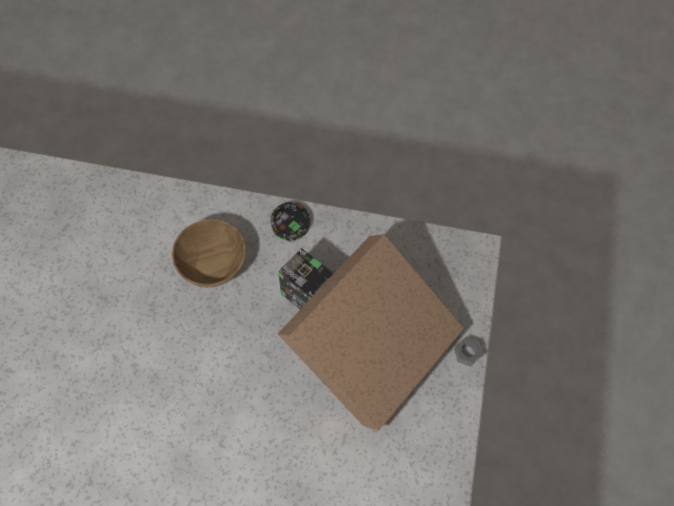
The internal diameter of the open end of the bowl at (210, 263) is 9 centimetres.
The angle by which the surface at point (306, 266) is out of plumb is 90 degrees.
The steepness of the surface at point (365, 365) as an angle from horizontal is 32 degrees.
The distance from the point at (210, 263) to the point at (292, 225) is 13 centimetres.
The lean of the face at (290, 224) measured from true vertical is 90 degrees.
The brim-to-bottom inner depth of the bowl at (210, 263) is 5 centimetres.
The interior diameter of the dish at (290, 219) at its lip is 5 centimetres.
